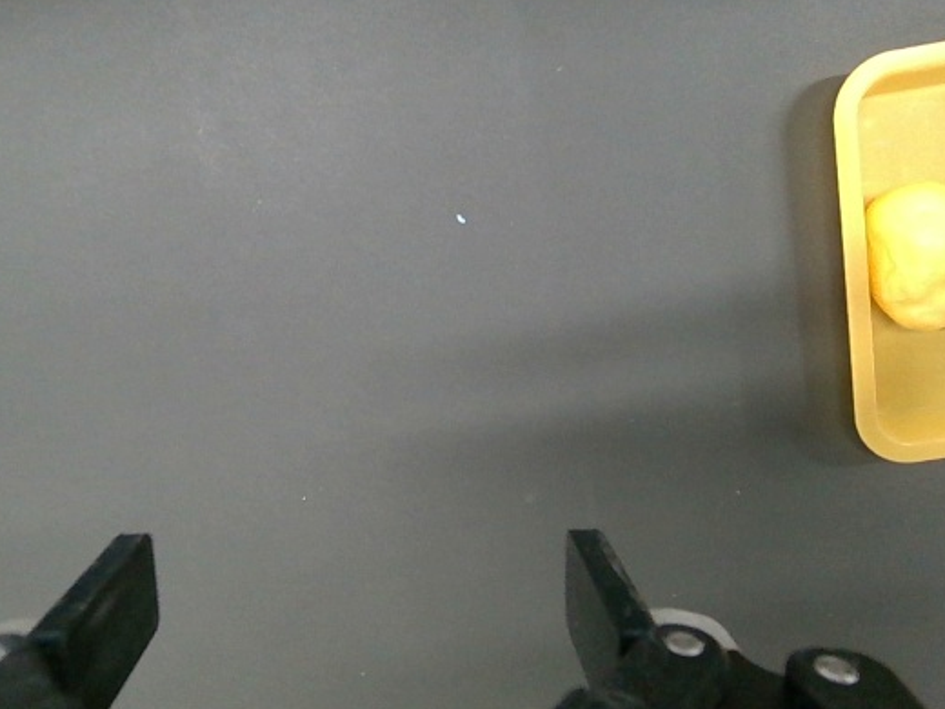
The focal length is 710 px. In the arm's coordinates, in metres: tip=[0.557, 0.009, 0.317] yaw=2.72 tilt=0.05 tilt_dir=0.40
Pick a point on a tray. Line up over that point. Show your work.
Tray: pixel (847, 231)
Going straight down, the gripper lands at: (408, 346)
Error right in the image ~ 0.277 m
Error up in the image ~ 0.072 m
Image right, in the arm's axes = (cos(yaw), sin(yaw)) = (cos(2.72), sin(2.72)) = (-0.912, 0.409)
Image up, in the arm's axes = (-sin(yaw), cos(yaw)) = (-0.409, -0.912)
Move = error right * image right + error up * image up = 0.277 * (-0.912, 0.409) + 0.072 * (-0.409, -0.912) = (-0.282, 0.048) m
Target = tip + move = (0.557, 0.009) + (-0.282, 0.048) = (0.275, 0.057) m
Length of the move = sqrt((-0.282)**2 + 0.048**2) = 0.286 m
Lined up to begin with (within 0.02 m)? 0.286 >= 0.02, so no
